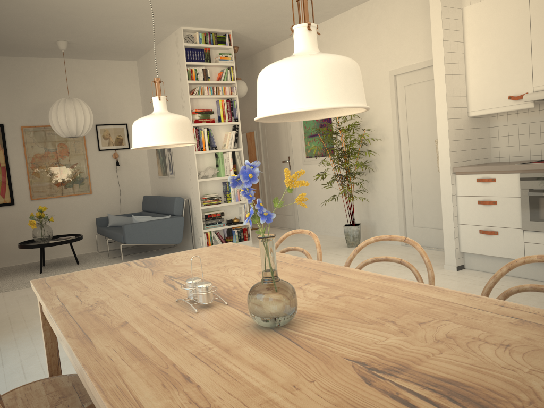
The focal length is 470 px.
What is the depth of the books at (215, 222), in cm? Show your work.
Opposite edges: (203, 222), (224, 220)
Real size ~ 28.5 cm
Size in pixels = sqrt((224 - 203)**2 + (222 - 220)**2) = 21 px
Distance = focal length * real size / size in pixels = 470 * 28.5 / 21 = 637.9 cm
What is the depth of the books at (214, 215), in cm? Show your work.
Opposite edges: (202, 217), (224, 214)
Real size ~ 29.2 cm
Size in pixels = sqrt((224 - 202)**2 + (217 - 214)**2) = 22 px
Distance = focal length * real size / size in pixels = 470 * 29.2 / 22 = 623.8 cm
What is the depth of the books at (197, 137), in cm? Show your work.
Opposite edges: (196, 127), (198, 151)
Real size ~ 32.1 cm
Size in pixels = sqrt((198 - 196)**2 + (151 - 127)**2) = 24 px
Distance = focal length * real size / size in pixels = 470 * 32.1 / 24 = 628.6 cm
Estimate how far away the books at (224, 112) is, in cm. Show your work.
Opposite edges: (222, 99), (225, 122)
Real size ~ 31.0 cm
Size in pixels = sqrt((225 - 222)**2 + (122 - 99)**2) = 23 px
Distance = focal length * real size / size in pixels = 470 * 31.0 / 23 = 633.5 cm
